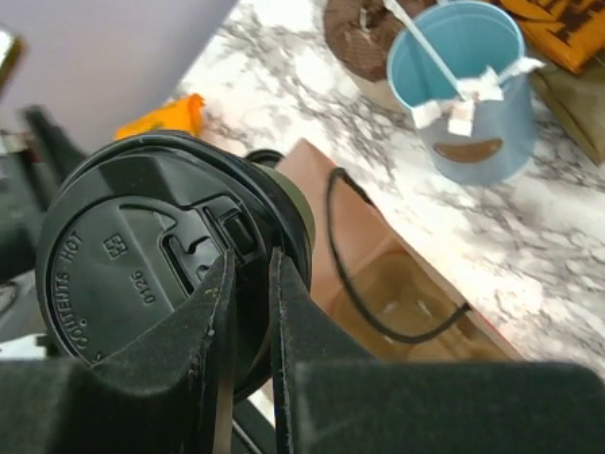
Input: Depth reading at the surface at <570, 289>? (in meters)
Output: about 0.481 meters
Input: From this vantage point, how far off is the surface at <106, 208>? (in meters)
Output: about 0.157 meters
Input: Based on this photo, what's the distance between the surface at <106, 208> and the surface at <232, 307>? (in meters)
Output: about 0.057 meters
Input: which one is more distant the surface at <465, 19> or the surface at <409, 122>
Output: the surface at <409, 122>
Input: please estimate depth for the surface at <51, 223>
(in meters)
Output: about 0.160 meters
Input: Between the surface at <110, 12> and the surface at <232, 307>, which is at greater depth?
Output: the surface at <110, 12>
